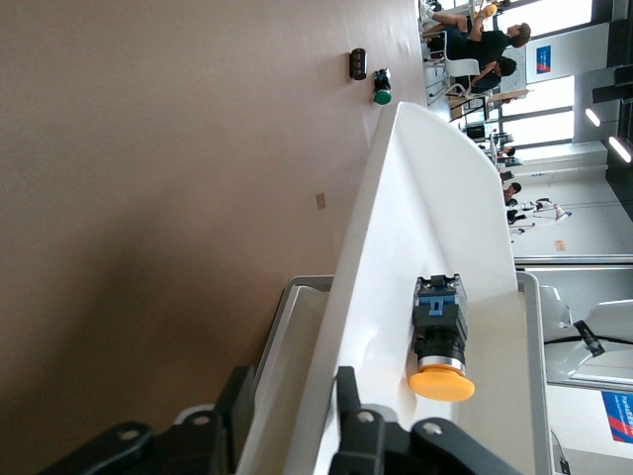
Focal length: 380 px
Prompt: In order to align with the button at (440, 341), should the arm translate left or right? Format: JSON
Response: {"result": "right"}

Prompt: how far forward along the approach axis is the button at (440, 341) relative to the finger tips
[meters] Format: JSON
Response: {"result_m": 0.102}

